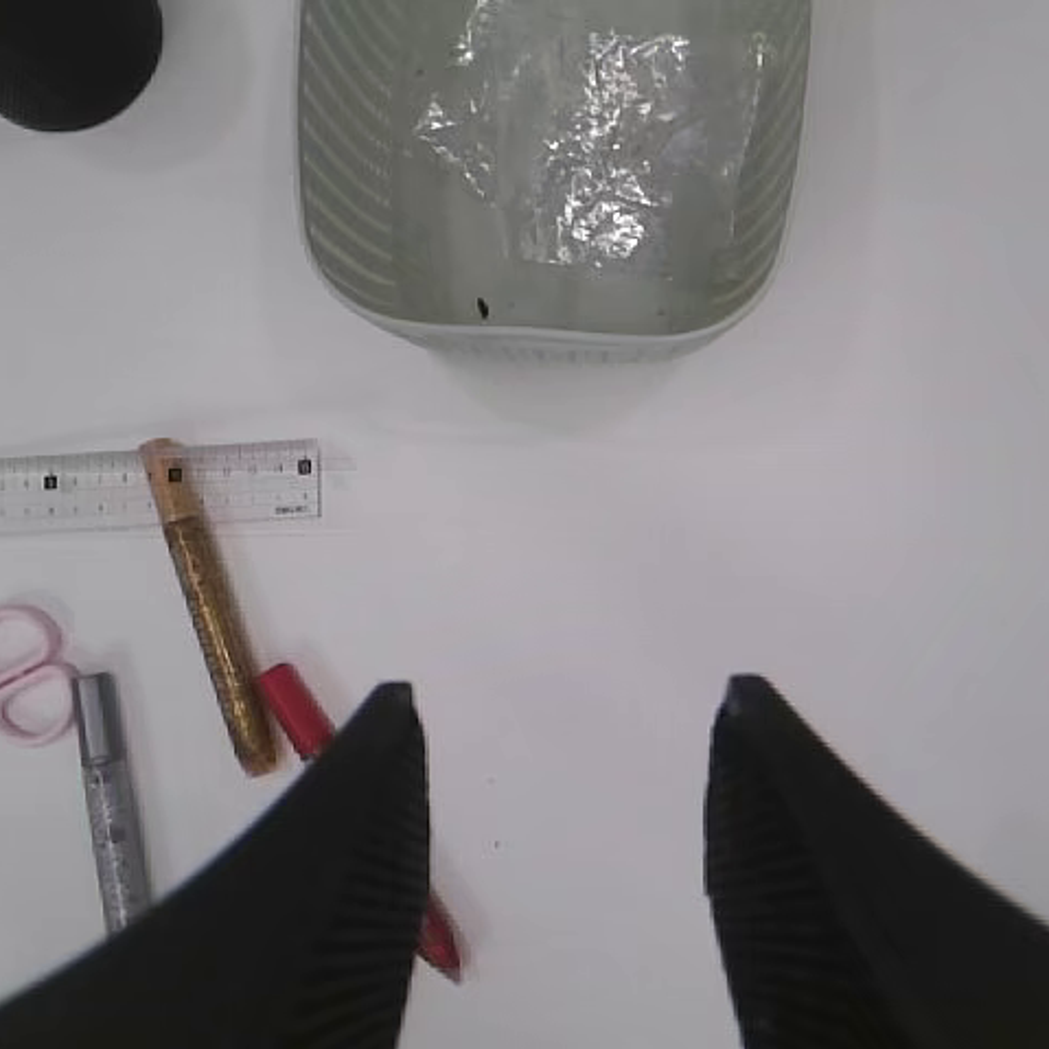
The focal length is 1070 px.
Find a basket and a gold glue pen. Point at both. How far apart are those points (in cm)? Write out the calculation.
Basket: pixel (404, 241), depth ≈ 41.4 cm
Gold glue pen: pixel (196, 552), depth ≈ 39.7 cm
Difference across the image ≈ 14.0 cm
Depth difference = 41.4 - 39.7 = 1.7 cm
Distance = √(difference across the image² + depth difference²) = √(14.0² + 1.7²) = 14.1 cm
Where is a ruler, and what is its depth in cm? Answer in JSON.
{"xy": [272, 480], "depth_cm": 41.1}
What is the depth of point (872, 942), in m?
0.07
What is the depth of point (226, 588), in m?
0.41
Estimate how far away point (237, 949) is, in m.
0.07
